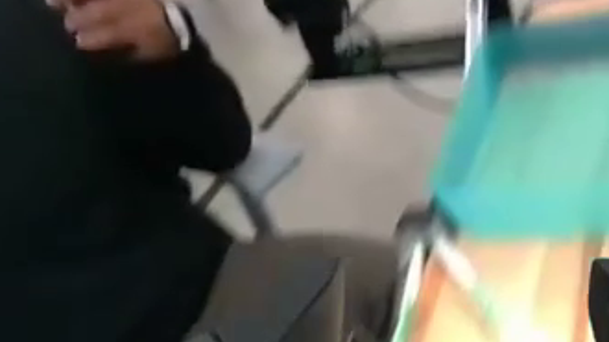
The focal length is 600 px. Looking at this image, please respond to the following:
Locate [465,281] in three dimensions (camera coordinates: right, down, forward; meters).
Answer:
(0.126, 0.086, 0.452)

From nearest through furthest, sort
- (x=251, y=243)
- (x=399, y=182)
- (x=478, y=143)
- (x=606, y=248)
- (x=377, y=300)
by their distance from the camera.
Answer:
(x=606, y=248) → (x=377, y=300) → (x=478, y=143) → (x=251, y=243) → (x=399, y=182)

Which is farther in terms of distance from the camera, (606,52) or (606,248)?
(606,52)

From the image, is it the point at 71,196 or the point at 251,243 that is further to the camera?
the point at 251,243

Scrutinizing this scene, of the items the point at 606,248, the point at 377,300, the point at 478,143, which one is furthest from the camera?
the point at 478,143

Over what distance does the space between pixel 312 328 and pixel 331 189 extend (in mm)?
1930

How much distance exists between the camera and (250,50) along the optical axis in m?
3.152

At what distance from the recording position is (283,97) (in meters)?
2.654

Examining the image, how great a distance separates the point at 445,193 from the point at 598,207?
118mm

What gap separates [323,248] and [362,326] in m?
0.295

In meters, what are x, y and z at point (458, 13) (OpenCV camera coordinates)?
(0.687, -0.699, 2.598)

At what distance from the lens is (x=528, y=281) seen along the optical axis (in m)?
0.432

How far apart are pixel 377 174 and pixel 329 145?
0.307 meters

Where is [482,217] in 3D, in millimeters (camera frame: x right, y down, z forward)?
(143, 37, 466)

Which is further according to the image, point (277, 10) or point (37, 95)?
point (277, 10)

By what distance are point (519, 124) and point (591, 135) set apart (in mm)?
76

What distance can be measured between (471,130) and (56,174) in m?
0.388

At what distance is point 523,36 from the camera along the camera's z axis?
0.610 meters

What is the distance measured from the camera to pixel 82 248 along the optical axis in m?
0.616

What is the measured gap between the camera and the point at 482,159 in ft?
1.833

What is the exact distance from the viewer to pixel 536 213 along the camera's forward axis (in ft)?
1.431

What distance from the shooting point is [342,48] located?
0.797 meters

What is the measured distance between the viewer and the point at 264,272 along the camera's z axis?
29.37 inches
